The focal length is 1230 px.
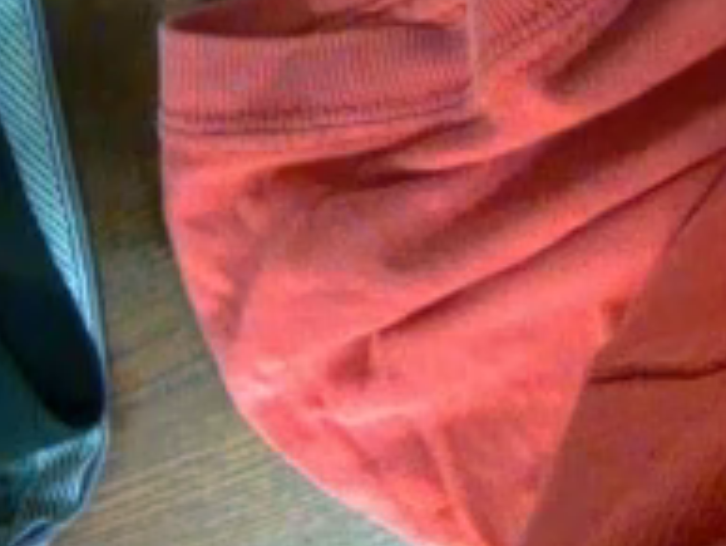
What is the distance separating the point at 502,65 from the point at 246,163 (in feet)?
0.203

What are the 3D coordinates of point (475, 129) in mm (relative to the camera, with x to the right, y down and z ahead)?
(22, -27, 235)

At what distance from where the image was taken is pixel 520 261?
238 mm

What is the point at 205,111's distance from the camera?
0.256m

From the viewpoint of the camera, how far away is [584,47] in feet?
0.721

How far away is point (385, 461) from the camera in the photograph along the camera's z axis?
10.45 inches

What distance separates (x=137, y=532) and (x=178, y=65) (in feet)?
0.375

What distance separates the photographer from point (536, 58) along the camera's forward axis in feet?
0.720

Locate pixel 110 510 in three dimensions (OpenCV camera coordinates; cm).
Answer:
(-5.8, 5.6, 30.4)

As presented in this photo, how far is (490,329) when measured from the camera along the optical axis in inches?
9.58

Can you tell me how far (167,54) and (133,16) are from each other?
0.019m

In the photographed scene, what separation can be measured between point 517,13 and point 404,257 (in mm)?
55

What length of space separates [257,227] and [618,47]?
3.35 inches

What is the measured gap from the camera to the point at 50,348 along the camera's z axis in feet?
0.872

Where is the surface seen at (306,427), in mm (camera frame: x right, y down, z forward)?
(-11, 33, 269)

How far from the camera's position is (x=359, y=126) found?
24.5 centimetres

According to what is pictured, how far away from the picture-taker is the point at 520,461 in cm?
25.1
